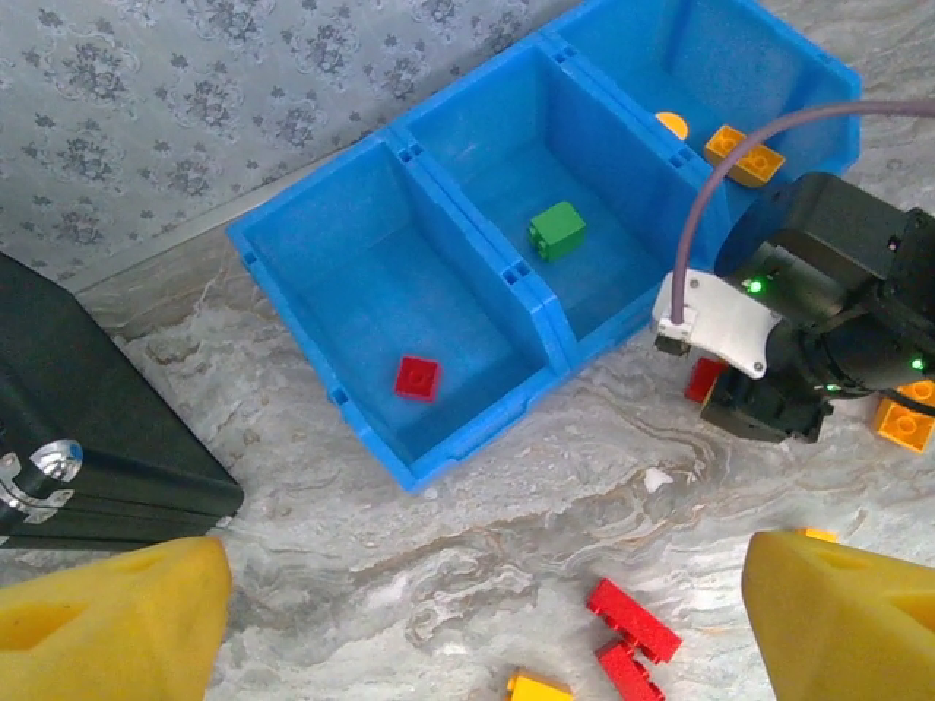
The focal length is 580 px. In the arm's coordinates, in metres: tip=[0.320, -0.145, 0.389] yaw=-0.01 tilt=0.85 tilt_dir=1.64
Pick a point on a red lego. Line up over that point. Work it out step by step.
Red lego: at (417, 380)
Spot straight below the gripper: (531, 586)
Offset right in the image ≈ -0.088 m
Offset up in the image ≈ 0.159 m
Image right, in the arm's axes = (cos(yaw), sin(yaw)) = (cos(-0.01), sin(-0.01)) = (1.000, -0.010)
Image up, in the arm's axes = (-sin(yaw), cos(yaw)) = (0.010, 1.000)
Move = offset right × image right + offset up × image up = -0.088 × (1.000, -0.010) + 0.159 × (0.010, 1.000) = (-0.086, 0.160) m
Target = tip + move = (0.320, -0.145) + (-0.086, 0.160) = (0.234, 0.015) m
Length of the move = √((-0.086)² + 0.160²) = 0.182 m
Lined up to begin with (within 0.02 m)? 0.182 ≥ 0.02, so no
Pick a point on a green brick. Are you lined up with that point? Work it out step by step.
Green brick: at (557, 230)
Spot straight below the gripper: (531, 586)
Offset right in the image ≈ 0.035 m
Offset up in the image ≈ 0.286 m
Image right, in the arm's axes = (cos(yaw), sin(yaw)) = (cos(-0.01), sin(-0.01)) = (1.000, -0.010)
Image up, in the arm's axes = (-sin(yaw), cos(yaw)) = (0.010, 1.000)
Move = offset right × image right + offset up × image up = 0.035 × (1.000, -0.010) + 0.286 × (0.010, 1.000) = (0.038, 0.286) m
Target = tip + move = (0.320, -0.145) + (0.038, 0.286) = (0.358, 0.141) m
Length of the move = √(0.038² + 0.286²) = 0.289 m
Lined up (within 0.02 m)? 0.289 ≥ 0.02, so no
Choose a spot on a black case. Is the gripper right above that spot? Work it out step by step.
Black case: at (105, 470)
Spot straight below the gripper: (531, 586)
Offset right in the image ≈ -0.225 m
Offset up in the image ≈ 0.057 m
Image right, in the arm's axes = (cos(yaw), sin(yaw)) = (cos(-0.01), sin(-0.01)) = (1.000, -0.010)
Image up, in the arm's axes = (-sin(yaw), cos(yaw)) = (0.010, 1.000)
Move = offset right × image right + offset up × image up = -0.225 × (1.000, -0.010) + 0.057 × (0.010, 1.000) = (-0.224, 0.059) m
Target = tip + move = (0.320, -0.145) + (-0.224, 0.059) = (0.096, -0.086) m
Length of the move = √((-0.224)² + 0.059²) = 0.232 m
Lined up (within 0.02 m)? 0.232 ≥ 0.02, so no
